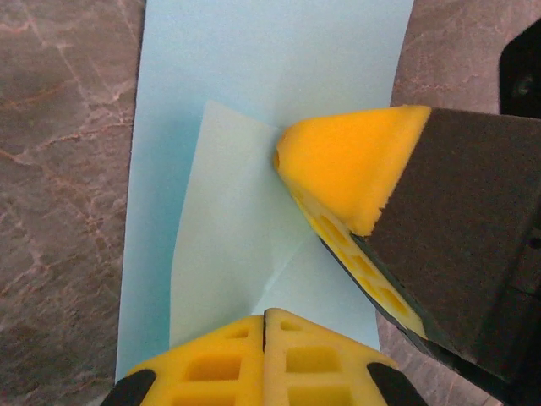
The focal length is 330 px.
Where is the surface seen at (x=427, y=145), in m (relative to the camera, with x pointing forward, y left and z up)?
(0.074, -0.036, 0.013)

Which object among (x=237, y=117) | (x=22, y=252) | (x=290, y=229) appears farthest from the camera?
(x=290, y=229)

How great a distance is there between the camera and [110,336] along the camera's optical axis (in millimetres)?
82

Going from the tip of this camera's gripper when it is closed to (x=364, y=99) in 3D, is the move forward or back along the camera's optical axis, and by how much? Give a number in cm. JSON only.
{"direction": "forward", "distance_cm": 3.0}

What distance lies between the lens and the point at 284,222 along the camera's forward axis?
0.11 m

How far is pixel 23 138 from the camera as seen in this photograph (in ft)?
0.21

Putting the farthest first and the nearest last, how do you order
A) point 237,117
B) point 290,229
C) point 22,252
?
point 290,229, point 237,117, point 22,252

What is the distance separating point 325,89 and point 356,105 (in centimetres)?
1.8

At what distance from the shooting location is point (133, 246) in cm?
8.2

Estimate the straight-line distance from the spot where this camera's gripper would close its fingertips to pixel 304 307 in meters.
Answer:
0.04

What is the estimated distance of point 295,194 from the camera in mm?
97

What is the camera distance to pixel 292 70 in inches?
3.95

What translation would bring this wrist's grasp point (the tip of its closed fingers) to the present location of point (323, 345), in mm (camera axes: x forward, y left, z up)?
(-23, -11, 5)

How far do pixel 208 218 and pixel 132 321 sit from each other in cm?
3.3

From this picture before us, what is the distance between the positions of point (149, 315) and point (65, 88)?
5.8 centimetres

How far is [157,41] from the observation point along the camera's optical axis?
0.248 ft

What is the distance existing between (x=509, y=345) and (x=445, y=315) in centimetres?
1.8

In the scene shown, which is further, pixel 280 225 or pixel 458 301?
pixel 280 225

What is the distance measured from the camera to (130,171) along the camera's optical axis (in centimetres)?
7.8

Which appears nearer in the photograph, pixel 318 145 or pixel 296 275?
pixel 318 145

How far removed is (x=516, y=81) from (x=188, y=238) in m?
0.14

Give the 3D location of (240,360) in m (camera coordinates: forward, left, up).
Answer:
(0.070, 0.006, -0.033)

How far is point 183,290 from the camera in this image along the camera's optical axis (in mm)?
93

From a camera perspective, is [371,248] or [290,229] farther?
[290,229]

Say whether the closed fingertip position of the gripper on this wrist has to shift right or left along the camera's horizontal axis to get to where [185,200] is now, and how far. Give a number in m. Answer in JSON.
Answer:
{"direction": "left", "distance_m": 0.023}

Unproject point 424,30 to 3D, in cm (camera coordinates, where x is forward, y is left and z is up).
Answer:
(13.8, -6.6, 7.3)

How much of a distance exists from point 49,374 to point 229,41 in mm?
91
